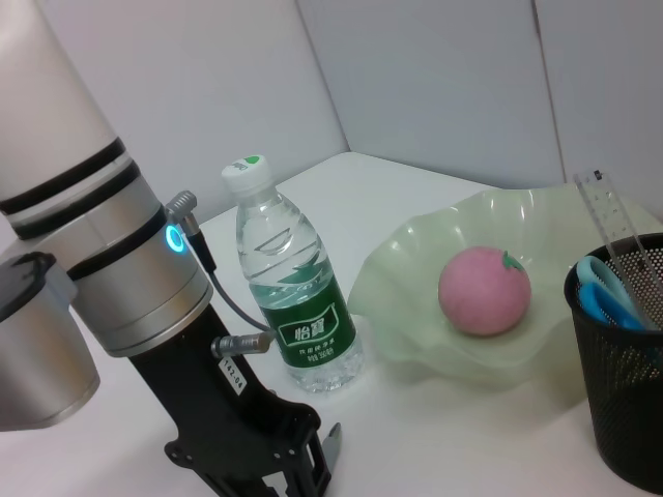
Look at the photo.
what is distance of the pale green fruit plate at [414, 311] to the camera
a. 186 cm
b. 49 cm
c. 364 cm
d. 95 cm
b.
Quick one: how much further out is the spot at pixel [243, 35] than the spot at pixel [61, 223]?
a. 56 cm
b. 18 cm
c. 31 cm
a.
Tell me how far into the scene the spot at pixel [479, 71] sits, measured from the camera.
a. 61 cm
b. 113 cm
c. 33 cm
a.
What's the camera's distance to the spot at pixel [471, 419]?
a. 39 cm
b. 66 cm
a.
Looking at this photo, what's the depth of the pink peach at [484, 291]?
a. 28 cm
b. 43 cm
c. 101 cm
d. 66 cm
b.
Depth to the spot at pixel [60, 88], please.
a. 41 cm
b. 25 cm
b.
